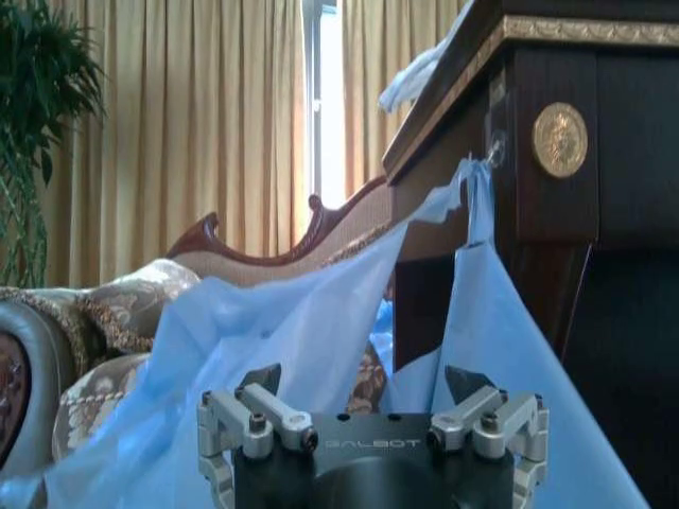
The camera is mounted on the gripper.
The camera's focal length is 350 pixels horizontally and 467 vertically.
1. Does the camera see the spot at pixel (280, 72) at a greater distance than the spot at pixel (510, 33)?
Yes.
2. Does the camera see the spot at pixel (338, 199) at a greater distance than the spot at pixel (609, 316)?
Yes.
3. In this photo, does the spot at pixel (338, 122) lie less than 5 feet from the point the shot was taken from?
No.
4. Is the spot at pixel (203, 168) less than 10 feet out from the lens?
Yes.
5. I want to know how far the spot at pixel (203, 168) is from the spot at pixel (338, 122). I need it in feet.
3.5 feet.
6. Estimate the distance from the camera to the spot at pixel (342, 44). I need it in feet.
8.8 feet.
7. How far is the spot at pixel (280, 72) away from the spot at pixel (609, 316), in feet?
8.8 feet.
